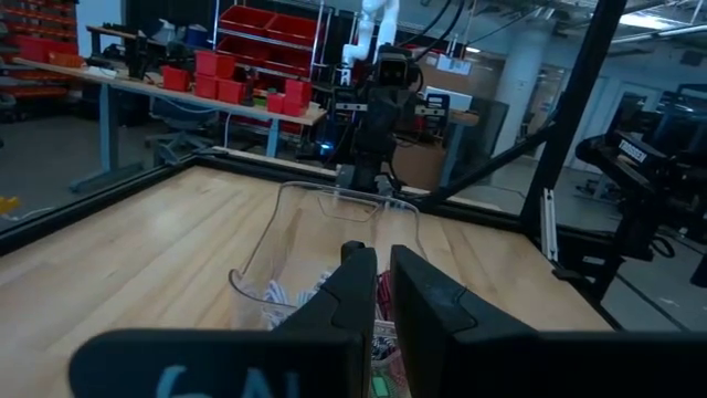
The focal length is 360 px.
I'd like to know the distance between the surface at (39, 178) and the surface at (85, 132). Reply in plain English.
Measured in 3D, the distance from the surface at (39, 178) to the surface at (85, 132) is 1.42 m.
Please tell me the depth of the surface at (201, 114) as seen from the camera. Reply in plain English.
Seen from the camera, the surface at (201, 114) lies at a depth of 3.60 m.
Is the surface at (589, 150) or is the surface at (50, 63) the farther one from the camera? Reply in plain English.
Comparing the surface at (50, 63) and the surface at (589, 150), the more distant object is the surface at (50, 63).
the depth at the surface at (17, 108)? Reply in plain English.
The camera depth at the surface at (17, 108) is 3.54 m.
